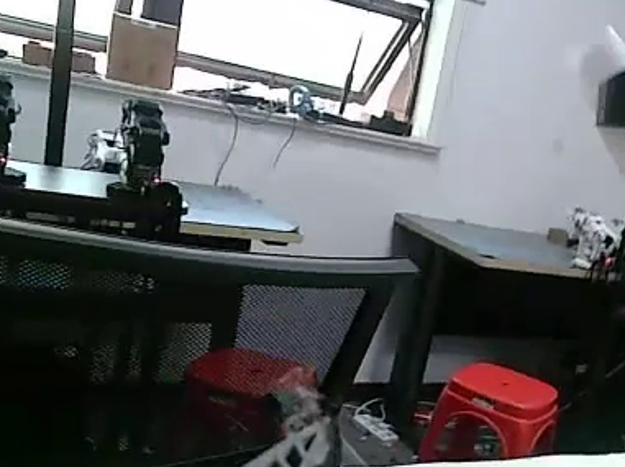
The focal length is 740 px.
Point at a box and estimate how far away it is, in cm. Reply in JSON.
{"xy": [141, 46], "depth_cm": 186.8}
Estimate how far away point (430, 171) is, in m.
2.367
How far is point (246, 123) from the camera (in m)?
2.052
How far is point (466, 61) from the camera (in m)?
2.333
